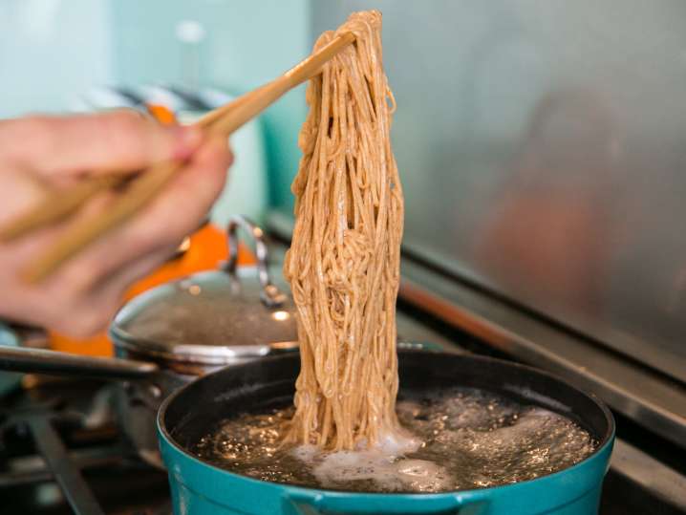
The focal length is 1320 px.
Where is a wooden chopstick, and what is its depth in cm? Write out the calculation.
Pixel: (169, 170)
Opposite edges: (26, 279), (350, 32)
Apparent span = √((350 - 26)² + (279 - 32)²) = 407 px
Real span ≈ 18.8 cm
Distance from the camera = focal length · real span / apparent span = 1320 · 18.8 / 407 = 61.0 cm
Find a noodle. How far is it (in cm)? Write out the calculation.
Pixel: (349, 251)
Opposite edges: (341, 446), (353, 14)
Apparent span = √((353 - 341)² + (446 - 14)²) = 432 px
Real span ≈ 27.2 cm
Distance from the camera = focal length · real span / apparent span = 1320 · 27.2 / 432 = 83.1 cm
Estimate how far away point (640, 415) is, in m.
0.92
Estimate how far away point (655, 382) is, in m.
0.94
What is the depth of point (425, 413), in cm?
89.9
